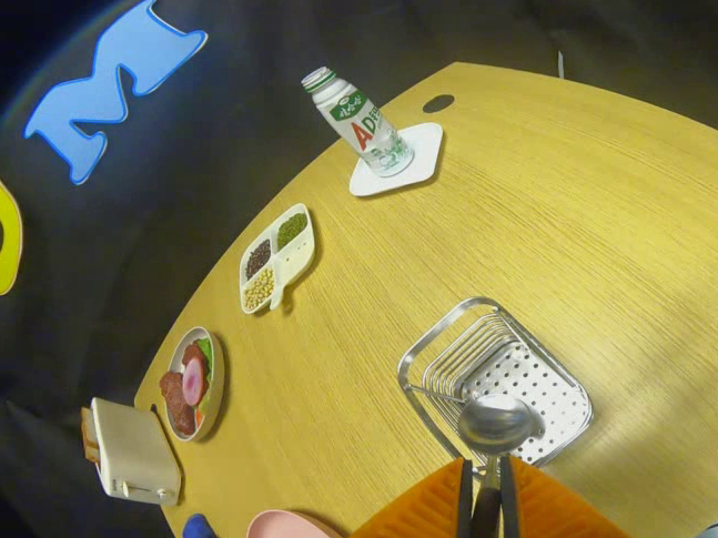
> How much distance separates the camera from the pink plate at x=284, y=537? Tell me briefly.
Somewhere near 0.296 m.
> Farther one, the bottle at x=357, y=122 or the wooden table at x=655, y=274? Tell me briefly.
That would be the bottle.
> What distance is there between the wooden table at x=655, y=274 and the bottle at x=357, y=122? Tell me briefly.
I'd say 0.407 m.
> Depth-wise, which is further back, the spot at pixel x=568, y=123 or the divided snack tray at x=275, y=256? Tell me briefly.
The divided snack tray at x=275, y=256, I'd say.
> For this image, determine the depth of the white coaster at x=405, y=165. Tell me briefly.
Around 0.514 m.
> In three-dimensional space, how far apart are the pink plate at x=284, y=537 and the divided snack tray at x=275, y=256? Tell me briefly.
My estimate is 0.438 m.
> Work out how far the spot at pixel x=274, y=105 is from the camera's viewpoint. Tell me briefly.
It's roughly 0.659 m from the lens.
